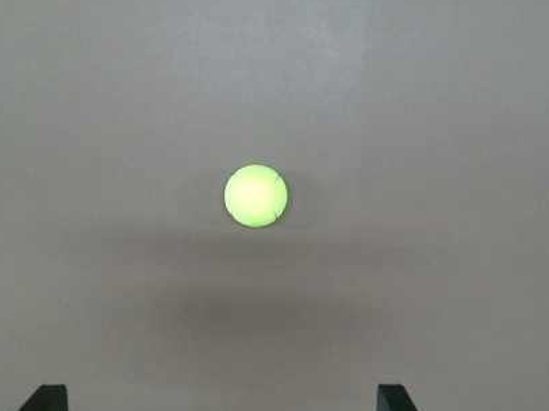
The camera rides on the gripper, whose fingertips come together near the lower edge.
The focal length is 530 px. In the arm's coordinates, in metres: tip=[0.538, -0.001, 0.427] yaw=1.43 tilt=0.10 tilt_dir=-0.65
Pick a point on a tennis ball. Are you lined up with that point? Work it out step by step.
Tennis ball: at (257, 195)
Spot straight below the gripper: (264, 191)
Offset right in the image ≈ -0.007 m
Offset up in the image ≈ -0.004 m
Image right, in the arm's axes = (cos(yaw), sin(yaw)) = (cos(1.43), sin(1.43)) = (0.140, 0.990)
Image up, in the arm's axes = (-sin(yaw), cos(yaw)) = (-0.990, 0.140)
Move = offset right · image right + offset up · image up = -0.007 · (0.140, 0.990) + (-0.004) · (-0.990, 0.140) = (0.003, -0.007) m
New position = tip + move = (0.538, -0.001) + (0.003, -0.007) = (0.541, -0.008) m
Distance to move = √(0.003² + (-0.007)²) = 0.008 m
Lined up (within 0.02 m)? 0.008 < 0.02, so yes
